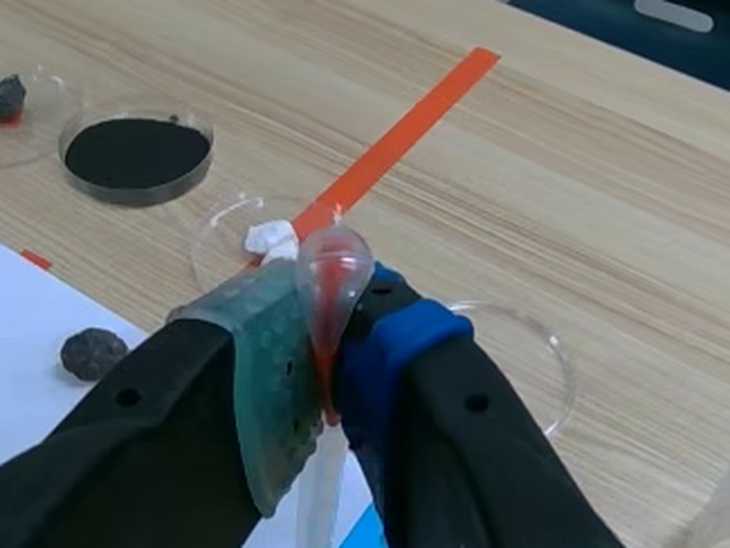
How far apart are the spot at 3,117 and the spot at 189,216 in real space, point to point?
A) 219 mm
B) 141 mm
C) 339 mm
B
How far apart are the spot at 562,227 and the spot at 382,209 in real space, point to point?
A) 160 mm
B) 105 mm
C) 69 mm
B
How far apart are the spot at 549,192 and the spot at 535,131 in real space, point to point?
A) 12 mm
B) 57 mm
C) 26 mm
B
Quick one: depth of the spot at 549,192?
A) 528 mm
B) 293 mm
A
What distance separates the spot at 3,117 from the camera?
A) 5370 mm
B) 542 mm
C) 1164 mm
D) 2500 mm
B
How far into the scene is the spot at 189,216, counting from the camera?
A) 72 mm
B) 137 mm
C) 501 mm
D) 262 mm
C
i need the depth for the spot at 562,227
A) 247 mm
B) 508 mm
B
